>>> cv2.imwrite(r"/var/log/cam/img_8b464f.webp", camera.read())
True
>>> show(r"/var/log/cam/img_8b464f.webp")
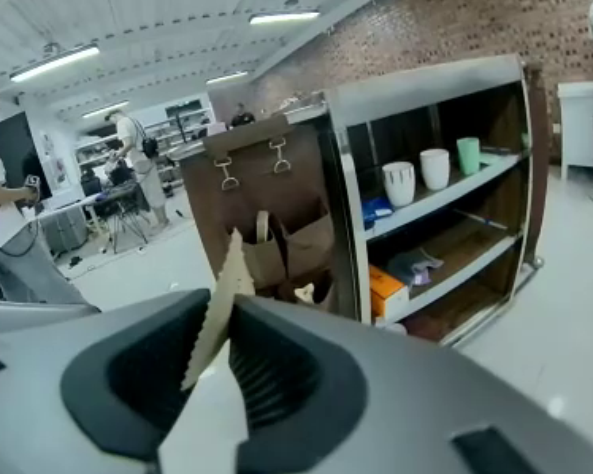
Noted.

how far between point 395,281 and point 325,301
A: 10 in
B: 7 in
A
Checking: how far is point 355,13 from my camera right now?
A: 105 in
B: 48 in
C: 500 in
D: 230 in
A
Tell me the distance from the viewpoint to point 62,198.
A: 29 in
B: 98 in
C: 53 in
B
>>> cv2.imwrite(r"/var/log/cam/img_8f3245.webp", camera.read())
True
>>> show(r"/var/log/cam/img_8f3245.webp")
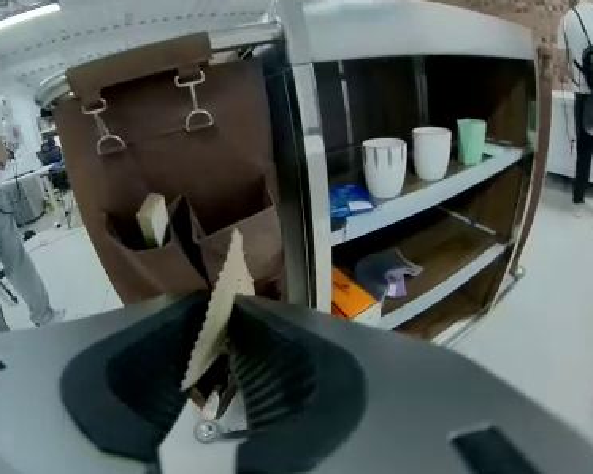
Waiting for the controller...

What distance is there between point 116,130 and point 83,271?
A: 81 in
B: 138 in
A
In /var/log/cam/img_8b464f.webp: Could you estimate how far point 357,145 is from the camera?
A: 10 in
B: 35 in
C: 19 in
B
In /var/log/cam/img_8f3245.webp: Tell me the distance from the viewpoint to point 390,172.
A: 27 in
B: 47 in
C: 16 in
C
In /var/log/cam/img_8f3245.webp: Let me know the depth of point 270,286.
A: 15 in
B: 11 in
A
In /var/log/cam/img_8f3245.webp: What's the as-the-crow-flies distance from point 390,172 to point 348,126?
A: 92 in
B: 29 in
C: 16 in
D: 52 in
C
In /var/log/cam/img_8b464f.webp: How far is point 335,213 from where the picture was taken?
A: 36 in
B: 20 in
B
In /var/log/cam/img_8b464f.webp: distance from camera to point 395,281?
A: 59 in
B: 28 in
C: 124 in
B
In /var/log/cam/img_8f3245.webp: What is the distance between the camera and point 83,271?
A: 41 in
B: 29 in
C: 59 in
C
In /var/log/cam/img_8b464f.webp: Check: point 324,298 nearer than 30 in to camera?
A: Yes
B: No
A
